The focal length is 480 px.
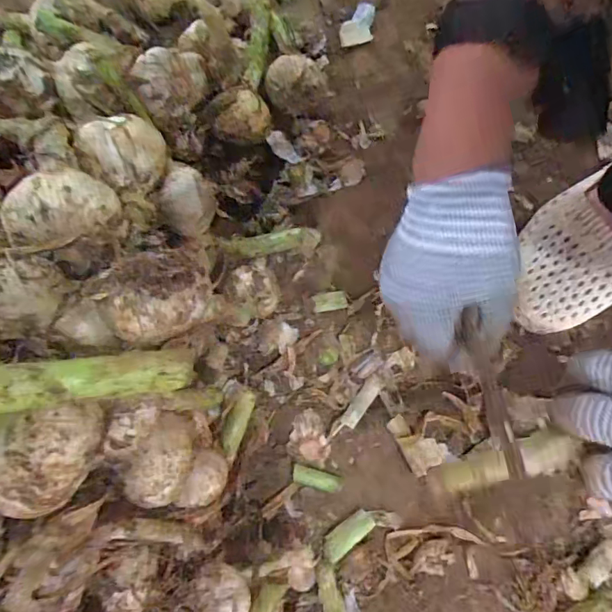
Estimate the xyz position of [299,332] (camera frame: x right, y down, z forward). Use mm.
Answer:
(-6, 23, 410)

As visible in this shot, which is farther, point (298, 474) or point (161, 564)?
point (298, 474)

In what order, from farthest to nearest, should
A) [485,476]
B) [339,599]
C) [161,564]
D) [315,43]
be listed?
[315,43] → [485,476] → [339,599] → [161,564]

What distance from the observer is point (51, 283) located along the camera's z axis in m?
0.243

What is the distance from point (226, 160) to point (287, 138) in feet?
0.201

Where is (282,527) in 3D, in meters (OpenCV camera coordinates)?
(-0.019, 0.174, 0.373)

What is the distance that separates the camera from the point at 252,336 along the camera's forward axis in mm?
403

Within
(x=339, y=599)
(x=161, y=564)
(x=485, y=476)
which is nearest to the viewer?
(x=161, y=564)

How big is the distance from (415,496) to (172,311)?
0.876 ft

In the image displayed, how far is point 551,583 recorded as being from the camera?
0.370 metres

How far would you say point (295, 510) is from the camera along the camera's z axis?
0.379 m

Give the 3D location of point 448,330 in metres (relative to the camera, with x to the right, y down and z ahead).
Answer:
(0.084, 0.015, 0.280)

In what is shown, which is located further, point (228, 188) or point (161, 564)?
point (228, 188)

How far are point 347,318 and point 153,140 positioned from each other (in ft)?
0.688

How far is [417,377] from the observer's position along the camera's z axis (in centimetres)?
40.9

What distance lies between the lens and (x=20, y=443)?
0.183 meters

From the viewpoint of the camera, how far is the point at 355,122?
459mm

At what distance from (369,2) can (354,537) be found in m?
0.493

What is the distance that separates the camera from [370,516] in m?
0.378

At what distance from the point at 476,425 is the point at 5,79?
0.436 metres

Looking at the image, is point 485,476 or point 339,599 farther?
point 485,476

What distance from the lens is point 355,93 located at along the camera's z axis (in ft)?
1.520
